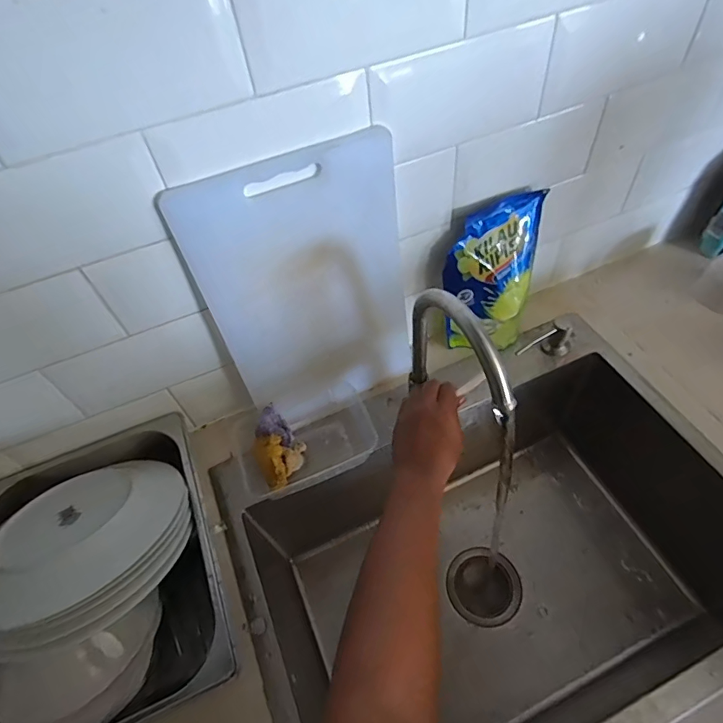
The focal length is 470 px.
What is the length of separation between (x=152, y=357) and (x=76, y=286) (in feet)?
0.446

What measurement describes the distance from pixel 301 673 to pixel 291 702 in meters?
0.064

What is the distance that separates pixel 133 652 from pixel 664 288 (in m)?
0.890

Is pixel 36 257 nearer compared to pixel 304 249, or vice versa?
pixel 36 257

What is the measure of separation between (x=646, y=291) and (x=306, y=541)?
2.515ft

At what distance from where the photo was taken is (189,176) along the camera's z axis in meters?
0.418

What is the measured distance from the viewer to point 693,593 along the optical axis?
2.221ft

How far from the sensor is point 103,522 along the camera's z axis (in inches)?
19.64

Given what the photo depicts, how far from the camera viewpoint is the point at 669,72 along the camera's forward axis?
56.7 centimetres

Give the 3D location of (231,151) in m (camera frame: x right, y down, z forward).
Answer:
(-0.116, -0.187, 0.418)

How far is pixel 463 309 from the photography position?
0.405 m

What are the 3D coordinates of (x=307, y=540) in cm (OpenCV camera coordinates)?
(-10.6, 35.6, 93.0)

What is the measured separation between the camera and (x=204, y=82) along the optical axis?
14.59 inches

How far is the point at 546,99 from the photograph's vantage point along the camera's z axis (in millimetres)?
512

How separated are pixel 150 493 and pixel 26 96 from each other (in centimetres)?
39.4

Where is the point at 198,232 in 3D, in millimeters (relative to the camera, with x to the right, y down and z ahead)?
(-156, -124, 449)

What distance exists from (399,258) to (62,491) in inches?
18.67

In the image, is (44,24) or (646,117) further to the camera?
(646,117)

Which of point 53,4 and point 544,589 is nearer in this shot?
point 53,4

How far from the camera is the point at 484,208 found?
1.894 ft

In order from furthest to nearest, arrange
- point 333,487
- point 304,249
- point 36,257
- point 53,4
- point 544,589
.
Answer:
point 333,487, point 544,589, point 304,249, point 36,257, point 53,4

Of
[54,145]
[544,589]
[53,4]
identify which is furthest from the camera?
[544,589]

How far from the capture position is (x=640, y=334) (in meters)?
0.703
